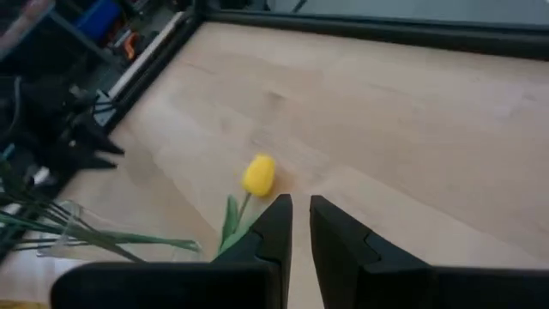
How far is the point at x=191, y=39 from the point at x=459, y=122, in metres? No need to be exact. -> roughly 0.57 metres
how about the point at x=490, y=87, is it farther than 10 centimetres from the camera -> yep
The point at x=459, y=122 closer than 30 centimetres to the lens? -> yep
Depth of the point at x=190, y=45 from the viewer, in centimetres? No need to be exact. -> roughly 61 centimetres
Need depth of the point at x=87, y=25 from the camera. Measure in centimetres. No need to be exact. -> roughly 302 centimetres
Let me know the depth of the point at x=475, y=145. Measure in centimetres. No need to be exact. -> roughly 23 centimetres
